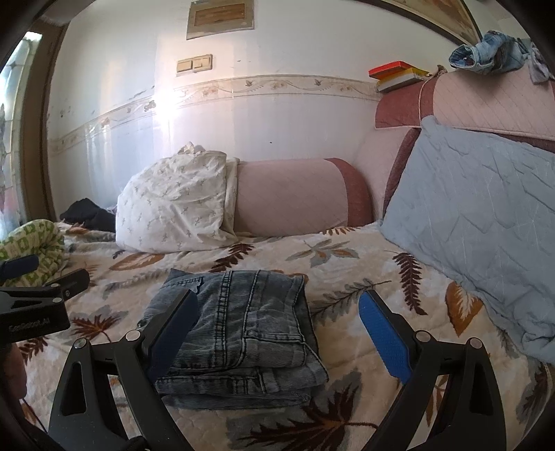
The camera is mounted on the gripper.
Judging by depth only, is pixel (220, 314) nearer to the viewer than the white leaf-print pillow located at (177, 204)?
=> yes
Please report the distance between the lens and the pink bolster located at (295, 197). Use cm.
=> 61.9 centimetres
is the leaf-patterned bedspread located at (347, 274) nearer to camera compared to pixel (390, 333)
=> no
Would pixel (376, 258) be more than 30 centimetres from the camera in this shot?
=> yes
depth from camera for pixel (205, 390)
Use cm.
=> 14.3 centimetres
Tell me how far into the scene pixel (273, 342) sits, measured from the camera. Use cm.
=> 19.6 centimetres
